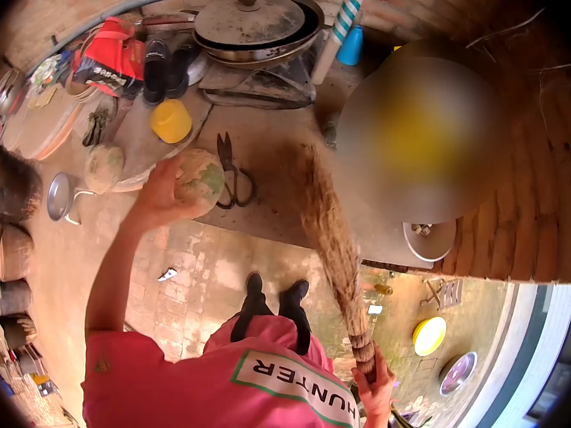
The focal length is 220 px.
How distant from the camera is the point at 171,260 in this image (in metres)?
1.22

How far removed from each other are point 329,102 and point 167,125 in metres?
0.43

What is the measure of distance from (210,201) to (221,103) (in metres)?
0.29

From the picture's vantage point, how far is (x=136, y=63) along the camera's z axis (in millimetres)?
411

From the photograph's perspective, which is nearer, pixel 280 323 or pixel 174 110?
pixel 174 110

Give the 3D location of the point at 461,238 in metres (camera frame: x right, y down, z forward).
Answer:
(0.437, 0.066, 0.413)

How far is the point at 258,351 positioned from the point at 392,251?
391 mm

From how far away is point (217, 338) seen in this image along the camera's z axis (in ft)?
1.46

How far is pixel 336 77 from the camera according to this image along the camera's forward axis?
1.846 ft

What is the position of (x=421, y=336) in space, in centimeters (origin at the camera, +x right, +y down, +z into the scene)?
(96.6, 88.4, 116.4)

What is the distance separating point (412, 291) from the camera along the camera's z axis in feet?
4.38

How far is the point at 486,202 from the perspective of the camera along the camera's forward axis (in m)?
0.36

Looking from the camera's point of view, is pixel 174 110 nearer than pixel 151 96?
Yes

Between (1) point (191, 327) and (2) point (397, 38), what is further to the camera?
(1) point (191, 327)

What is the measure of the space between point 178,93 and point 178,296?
3.885 feet

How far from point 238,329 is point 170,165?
380 mm

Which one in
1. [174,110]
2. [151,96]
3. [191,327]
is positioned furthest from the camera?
[191,327]

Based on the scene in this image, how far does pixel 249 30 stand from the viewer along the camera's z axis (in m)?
0.35

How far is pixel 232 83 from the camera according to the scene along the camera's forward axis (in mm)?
462

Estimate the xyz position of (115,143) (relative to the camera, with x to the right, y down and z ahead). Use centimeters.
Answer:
(-50.3, -20.3, 47.9)

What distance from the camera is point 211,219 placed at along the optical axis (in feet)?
1.56

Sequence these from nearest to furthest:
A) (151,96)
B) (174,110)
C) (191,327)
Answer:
1. (174,110)
2. (151,96)
3. (191,327)

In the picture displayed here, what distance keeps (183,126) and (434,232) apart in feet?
2.23
